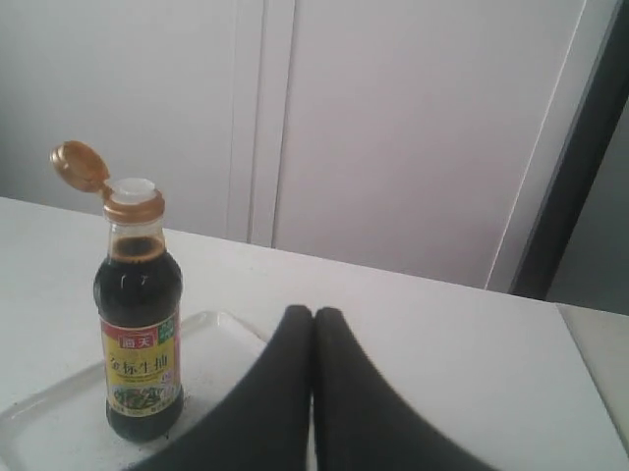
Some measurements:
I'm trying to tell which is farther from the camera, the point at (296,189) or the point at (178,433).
the point at (296,189)
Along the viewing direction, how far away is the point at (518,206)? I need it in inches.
about 41.9 inches
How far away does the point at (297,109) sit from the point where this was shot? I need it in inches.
about 42.9 inches
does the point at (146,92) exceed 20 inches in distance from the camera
yes
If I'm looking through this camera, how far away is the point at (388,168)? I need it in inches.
about 42.9 inches
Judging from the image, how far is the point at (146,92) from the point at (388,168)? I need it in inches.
about 23.4 inches
